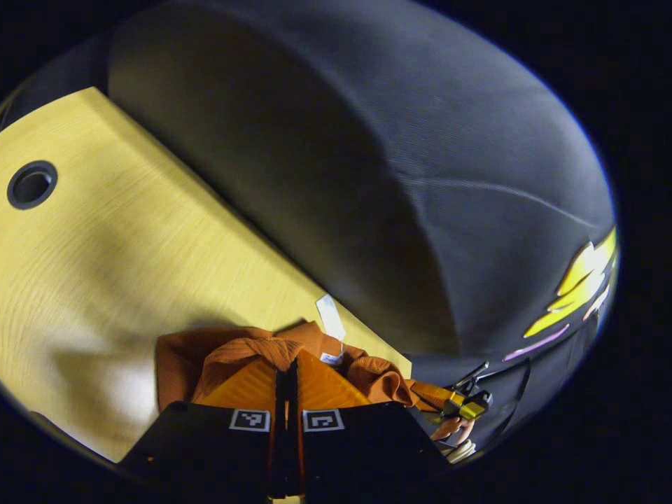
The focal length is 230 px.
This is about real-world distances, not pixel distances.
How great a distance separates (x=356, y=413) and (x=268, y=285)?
0.224 metres

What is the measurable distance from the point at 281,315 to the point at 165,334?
14.9 cm

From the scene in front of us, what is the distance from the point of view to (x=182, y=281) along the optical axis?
17.4 centimetres

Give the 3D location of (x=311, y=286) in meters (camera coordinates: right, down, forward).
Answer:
(-0.036, 0.060, 0.333)

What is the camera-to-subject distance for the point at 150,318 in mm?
137

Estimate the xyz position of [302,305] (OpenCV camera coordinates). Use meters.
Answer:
(-0.046, 0.087, 0.308)

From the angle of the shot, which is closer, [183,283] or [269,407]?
[269,407]

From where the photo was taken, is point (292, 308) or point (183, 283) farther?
point (292, 308)

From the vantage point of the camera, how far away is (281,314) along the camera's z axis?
0.270 metres

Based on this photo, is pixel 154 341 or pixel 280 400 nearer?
pixel 280 400

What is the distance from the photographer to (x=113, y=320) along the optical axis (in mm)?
106

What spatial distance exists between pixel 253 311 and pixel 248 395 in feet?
0.560

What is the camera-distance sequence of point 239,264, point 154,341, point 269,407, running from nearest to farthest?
point 269,407 < point 154,341 < point 239,264

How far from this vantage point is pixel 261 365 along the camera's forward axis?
10.3cm

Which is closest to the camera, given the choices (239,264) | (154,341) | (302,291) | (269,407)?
(269,407)

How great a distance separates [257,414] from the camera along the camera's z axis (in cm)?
5.7

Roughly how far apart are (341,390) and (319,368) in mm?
24

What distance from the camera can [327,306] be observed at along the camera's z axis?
35.0cm

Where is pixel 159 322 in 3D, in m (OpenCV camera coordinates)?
(-0.153, 0.072, 0.144)

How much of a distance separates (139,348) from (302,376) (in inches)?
5.94

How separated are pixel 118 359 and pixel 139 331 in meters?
0.039

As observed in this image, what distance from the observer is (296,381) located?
9.4 centimetres

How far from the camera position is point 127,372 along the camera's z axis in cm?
9.8
